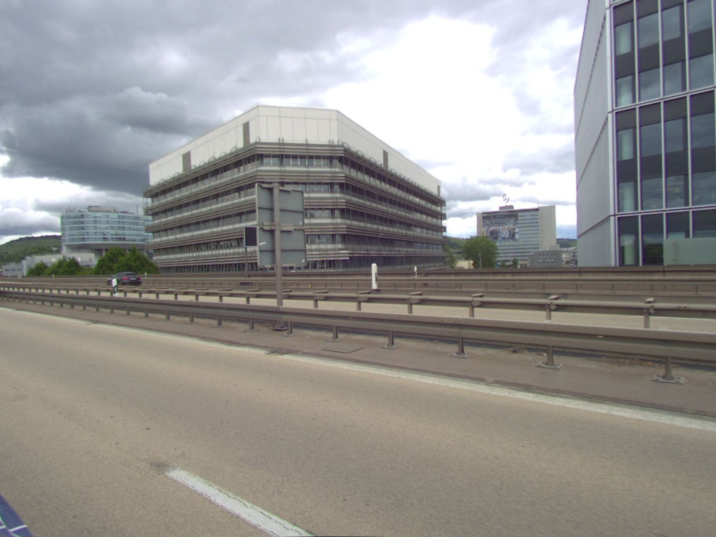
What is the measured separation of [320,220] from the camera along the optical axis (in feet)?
245

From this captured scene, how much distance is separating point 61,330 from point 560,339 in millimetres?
12590

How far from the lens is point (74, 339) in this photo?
10132 millimetres

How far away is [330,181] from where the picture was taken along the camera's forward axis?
74.2 meters

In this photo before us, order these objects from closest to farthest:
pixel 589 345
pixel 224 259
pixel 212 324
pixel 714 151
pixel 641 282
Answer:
pixel 589 345
pixel 212 324
pixel 641 282
pixel 714 151
pixel 224 259

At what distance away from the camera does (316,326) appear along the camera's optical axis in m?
9.91

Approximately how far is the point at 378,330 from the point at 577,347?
358 centimetres

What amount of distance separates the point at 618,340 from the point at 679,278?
14.5m

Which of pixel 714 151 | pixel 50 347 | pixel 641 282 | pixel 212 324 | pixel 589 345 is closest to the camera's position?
pixel 589 345

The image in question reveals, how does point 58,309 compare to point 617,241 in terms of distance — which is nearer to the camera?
point 58,309

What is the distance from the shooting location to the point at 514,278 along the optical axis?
2076 cm

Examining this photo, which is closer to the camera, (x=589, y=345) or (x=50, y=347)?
(x=589, y=345)

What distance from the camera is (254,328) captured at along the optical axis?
10.4 meters

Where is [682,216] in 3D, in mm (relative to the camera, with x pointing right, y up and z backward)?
(24538, 3849, -35177)

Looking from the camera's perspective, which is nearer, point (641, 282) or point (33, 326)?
point (33, 326)

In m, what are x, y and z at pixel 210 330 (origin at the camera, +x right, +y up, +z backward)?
(-3.60, -1.46, -10.66)

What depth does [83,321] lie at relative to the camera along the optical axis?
564 inches

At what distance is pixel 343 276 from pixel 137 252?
5242cm

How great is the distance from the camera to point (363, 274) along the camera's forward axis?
27731 millimetres

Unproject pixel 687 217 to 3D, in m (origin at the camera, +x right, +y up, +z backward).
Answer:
(24.79, 3.73, -35.05)

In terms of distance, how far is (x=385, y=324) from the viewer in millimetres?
7537

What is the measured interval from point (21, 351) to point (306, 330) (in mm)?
5724

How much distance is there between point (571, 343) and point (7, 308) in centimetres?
2491
